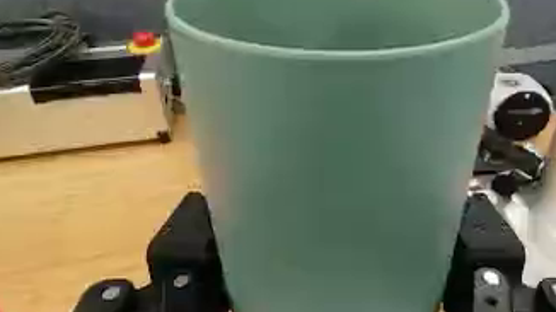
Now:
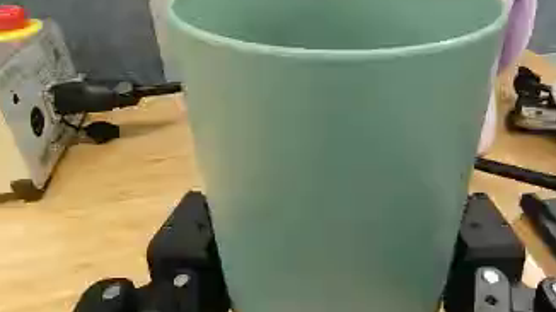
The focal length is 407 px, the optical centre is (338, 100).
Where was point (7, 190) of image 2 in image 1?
[154, 136]
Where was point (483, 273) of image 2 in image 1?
on the gripper
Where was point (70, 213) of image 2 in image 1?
[189, 149]
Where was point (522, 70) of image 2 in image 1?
hidden
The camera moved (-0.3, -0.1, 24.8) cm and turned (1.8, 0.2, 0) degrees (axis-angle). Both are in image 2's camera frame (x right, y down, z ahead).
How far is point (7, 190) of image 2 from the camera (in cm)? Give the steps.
Match in image 1: (154, 136)
Lens distortion: small
With the camera's turn undone = (154, 136) rotated by (-1.8, -0.2, 0) degrees = (152, 149)
Shift in x = 152 - 7 = 145 px
Pixels from centre = 152 - 338 = -186 px
Depth = (focal length × move right - pixels from centre × move ahead) / shift = (407 × (-0.3) - (-186) × 24.8) / 145 = (-122.1 - (-4612.8)) / 145 = 4490.7 / 145 = 31.0 cm
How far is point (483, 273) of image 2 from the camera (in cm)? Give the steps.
Match in image 1: it moves with the camera, so can't triangulate
Depth by eye ≈ 12.2 cm
